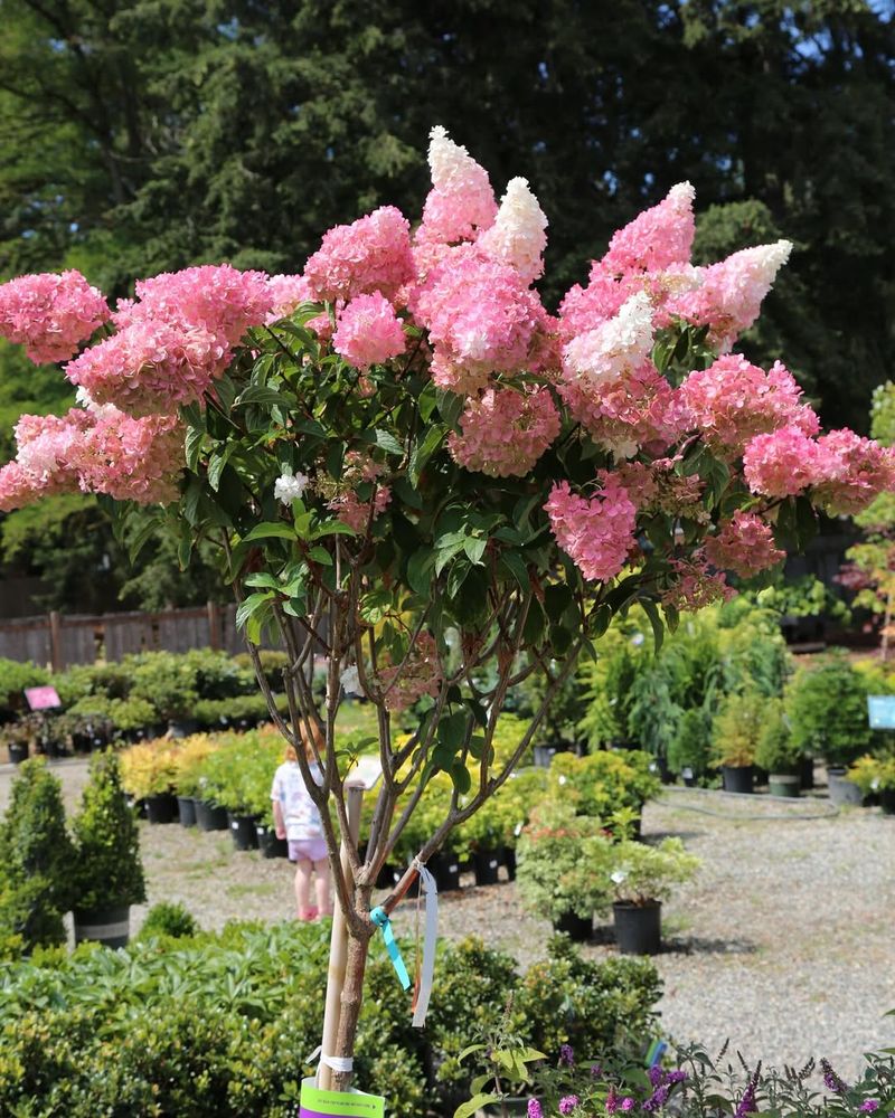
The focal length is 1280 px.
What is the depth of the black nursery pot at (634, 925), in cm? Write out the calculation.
Edge pixels: (637, 903), (637, 956)
True span ~ 26.7 cm
Span in the image = 956 - 903 = 53 px
Depth = focal length * true span / span in the image = 1280 * 26.7 / 53 = 644.8 cm
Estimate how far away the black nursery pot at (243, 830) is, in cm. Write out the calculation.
Edge pixels: (243, 815), (243, 850)
True span ~ 26.6 cm
Span in the image = 850 - 815 = 35 px
Depth = focal length * true span / span in the image = 1280 * 26.6 / 35 = 972.8 cm
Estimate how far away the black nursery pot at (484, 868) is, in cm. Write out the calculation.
Edge pixels: (485, 851), (485, 885)
True span ~ 22.1 cm
Span in the image = 885 - 851 = 34 px
Depth = focal length * true span / span in the image = 1280 * 22.1 / 34 = 832.0 cm
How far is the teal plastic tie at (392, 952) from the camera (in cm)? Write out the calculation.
Edge pixels: (374, 907), (412, 989)
True span ~ 18.2 cm
Span in the image = sqrt((412 - 374)**2 + (989 - 907)**2) = 90 px
Depth = focal length * true span / span in the image = 1280 * 18.2 / 90 = 258.8 cm
